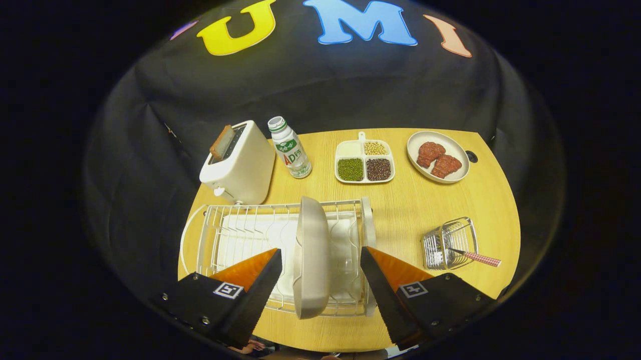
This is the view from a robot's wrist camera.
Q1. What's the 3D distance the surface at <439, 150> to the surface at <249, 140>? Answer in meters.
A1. 0.516

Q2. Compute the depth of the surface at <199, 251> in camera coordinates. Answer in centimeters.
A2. 27.4

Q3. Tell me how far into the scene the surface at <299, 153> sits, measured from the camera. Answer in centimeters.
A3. 36.2

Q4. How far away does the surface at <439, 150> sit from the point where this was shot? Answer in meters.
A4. 0.383

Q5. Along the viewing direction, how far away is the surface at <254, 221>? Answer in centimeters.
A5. 37.2

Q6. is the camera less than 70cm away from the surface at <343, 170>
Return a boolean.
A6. true

